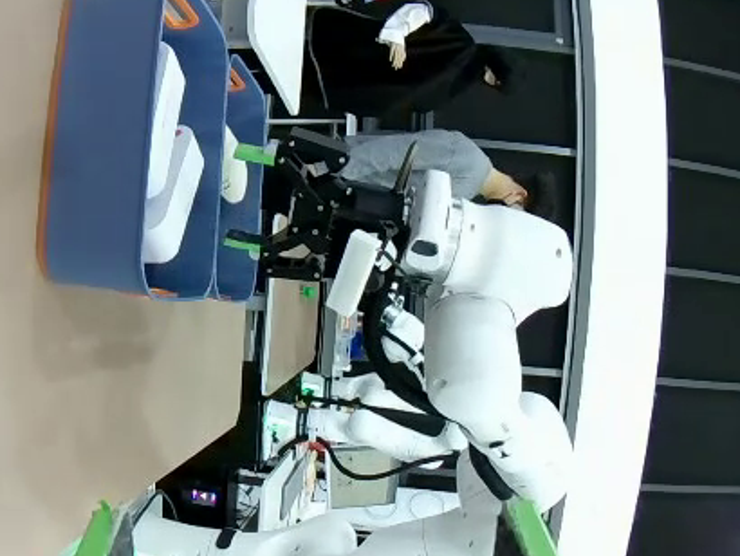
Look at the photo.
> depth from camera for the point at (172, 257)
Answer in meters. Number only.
0.64
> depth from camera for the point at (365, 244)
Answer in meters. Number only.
0.51
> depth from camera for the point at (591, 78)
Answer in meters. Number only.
4.49
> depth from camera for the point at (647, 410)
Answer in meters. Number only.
4.15
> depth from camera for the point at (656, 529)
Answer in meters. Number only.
4.04
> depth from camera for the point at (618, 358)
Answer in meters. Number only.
4.22
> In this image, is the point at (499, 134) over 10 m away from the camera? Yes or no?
no
